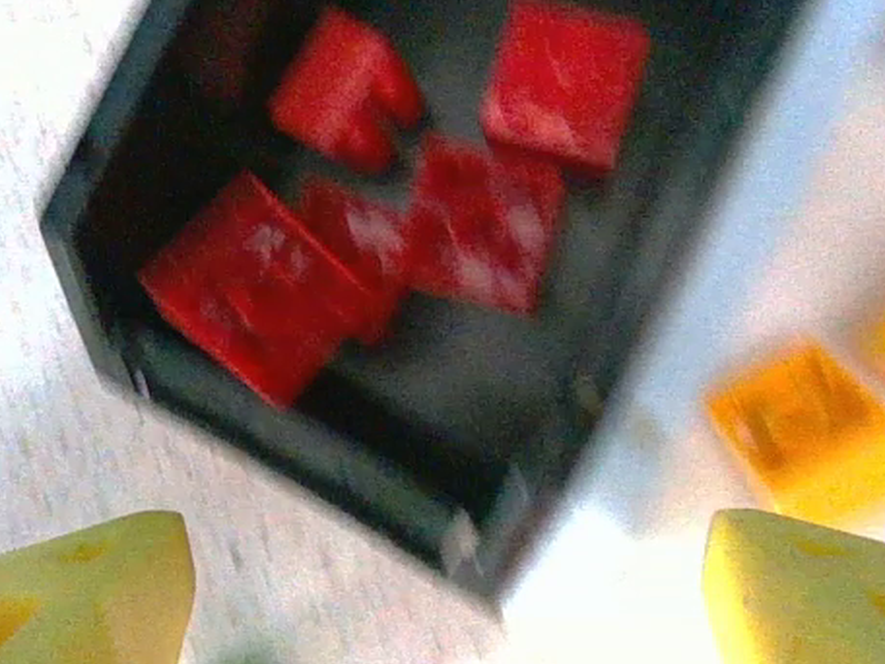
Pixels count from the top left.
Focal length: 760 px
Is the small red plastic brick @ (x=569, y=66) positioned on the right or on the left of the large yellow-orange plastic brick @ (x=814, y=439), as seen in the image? Left
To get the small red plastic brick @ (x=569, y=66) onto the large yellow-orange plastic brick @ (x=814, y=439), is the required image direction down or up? Down
